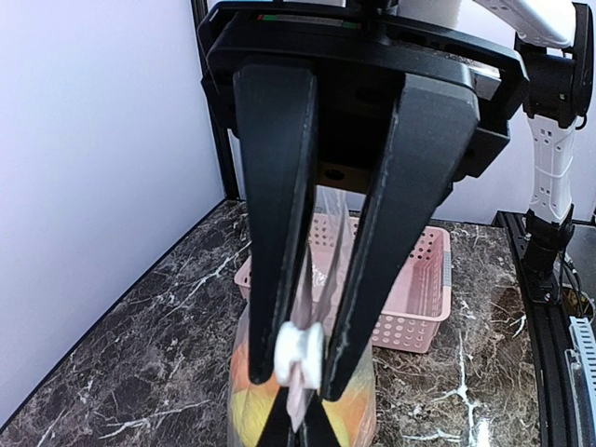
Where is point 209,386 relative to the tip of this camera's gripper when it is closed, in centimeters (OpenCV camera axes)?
(-11.2, 16.3, 29.3)

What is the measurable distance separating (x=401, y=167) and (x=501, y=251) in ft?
2.05

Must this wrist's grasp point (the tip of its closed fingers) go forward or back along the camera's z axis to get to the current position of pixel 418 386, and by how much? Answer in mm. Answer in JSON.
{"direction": "forward", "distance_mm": 256}

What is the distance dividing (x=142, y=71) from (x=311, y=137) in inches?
26.10

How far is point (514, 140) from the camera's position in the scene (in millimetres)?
582

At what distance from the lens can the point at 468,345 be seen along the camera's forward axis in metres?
0.39

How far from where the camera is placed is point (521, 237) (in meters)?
0.56

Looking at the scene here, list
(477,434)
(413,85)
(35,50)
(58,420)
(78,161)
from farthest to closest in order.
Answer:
(78,161)
(35,50)
(58,420)
(477,434)
(413,85)

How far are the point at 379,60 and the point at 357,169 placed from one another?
0.04 metres

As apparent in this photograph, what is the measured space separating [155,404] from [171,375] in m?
0.05

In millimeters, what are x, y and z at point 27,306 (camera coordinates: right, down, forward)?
(-427, 133, 384)

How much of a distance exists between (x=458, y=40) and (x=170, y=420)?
451mm

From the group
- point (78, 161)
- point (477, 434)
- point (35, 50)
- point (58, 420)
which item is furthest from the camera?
point (78, 161)

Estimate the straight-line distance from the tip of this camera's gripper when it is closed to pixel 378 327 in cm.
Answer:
31.8

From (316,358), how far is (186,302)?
0.51 m

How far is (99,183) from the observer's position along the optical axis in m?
0.52

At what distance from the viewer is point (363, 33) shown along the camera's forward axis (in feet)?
0.23

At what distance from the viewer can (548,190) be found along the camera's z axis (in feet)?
1.15

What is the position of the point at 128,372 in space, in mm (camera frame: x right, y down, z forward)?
(-243, 222, 403)

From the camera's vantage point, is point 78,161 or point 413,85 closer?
point 413,85

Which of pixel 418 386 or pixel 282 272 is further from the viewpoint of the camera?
pixel 418 386

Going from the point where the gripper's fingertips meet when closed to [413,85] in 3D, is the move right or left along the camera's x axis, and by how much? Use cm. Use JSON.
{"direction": "right", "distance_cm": 2.5}

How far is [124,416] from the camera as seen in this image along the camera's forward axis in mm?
339

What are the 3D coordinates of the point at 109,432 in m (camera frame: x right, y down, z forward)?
(-0.241, 0.277, 0.316)

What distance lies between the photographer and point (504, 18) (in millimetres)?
189

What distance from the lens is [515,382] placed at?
315mm

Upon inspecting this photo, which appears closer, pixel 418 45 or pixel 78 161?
pixel 418 45
